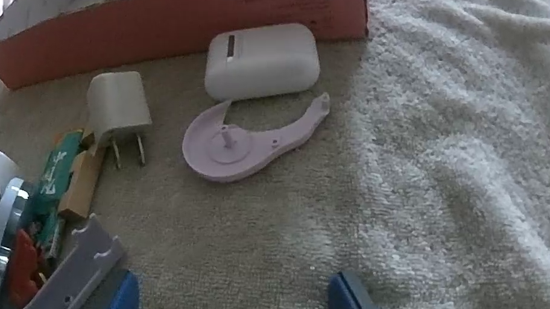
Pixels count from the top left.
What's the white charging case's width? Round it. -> Just about 2 in.
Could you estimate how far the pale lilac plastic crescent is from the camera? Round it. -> Somewhere near 6 in.
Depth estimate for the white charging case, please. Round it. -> About 6 in.
